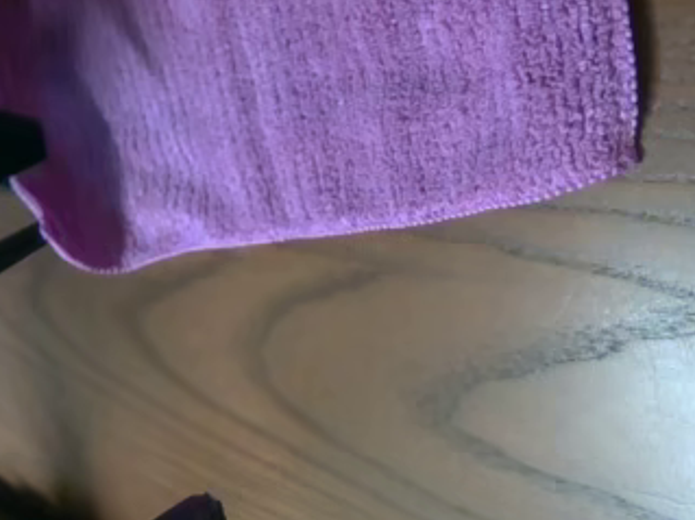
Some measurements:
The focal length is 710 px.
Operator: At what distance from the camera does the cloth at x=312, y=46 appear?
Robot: I'd say 22.1 centimetres.
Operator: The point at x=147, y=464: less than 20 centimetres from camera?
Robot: no
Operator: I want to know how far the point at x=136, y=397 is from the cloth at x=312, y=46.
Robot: Best guess: 22.7 centimetres.
